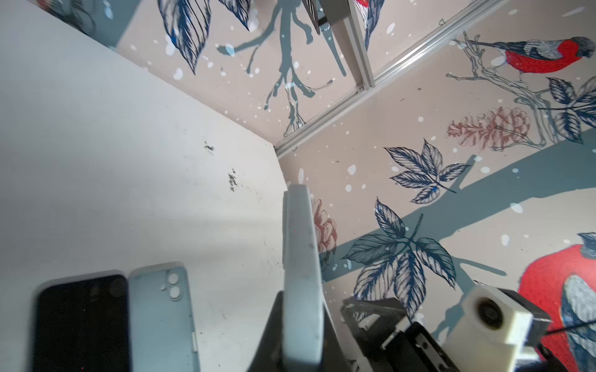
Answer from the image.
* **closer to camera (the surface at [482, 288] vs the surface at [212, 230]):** surface at [482, 288]
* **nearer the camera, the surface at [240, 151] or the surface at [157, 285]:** surface at [157, 285]
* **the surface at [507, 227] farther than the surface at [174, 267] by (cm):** 19.3
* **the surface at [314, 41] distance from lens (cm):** 55.4
